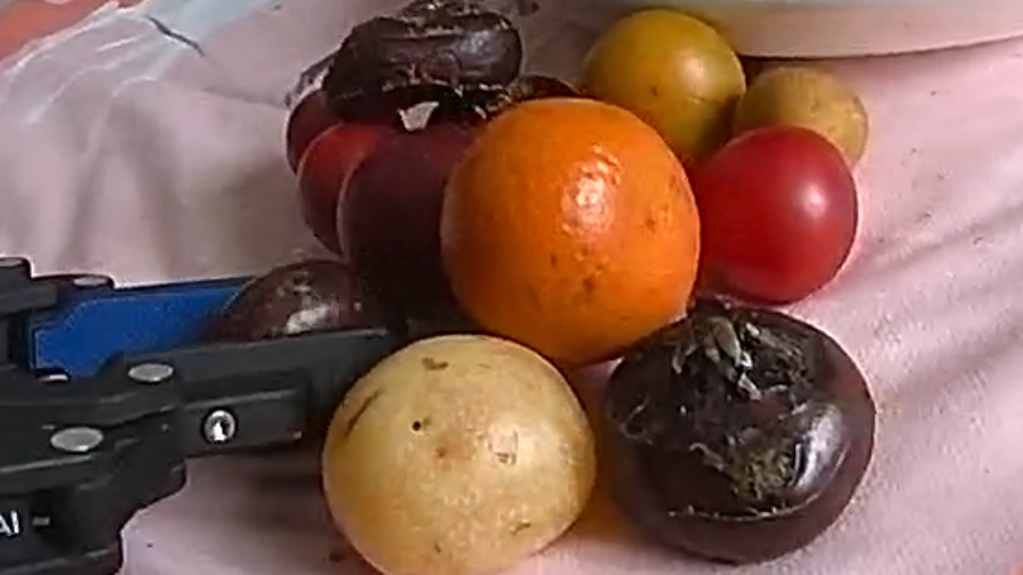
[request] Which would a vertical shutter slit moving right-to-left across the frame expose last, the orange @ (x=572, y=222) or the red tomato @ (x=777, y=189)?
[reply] the orange
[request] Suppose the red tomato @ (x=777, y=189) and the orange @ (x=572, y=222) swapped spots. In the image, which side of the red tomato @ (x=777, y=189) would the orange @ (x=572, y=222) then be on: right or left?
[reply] right
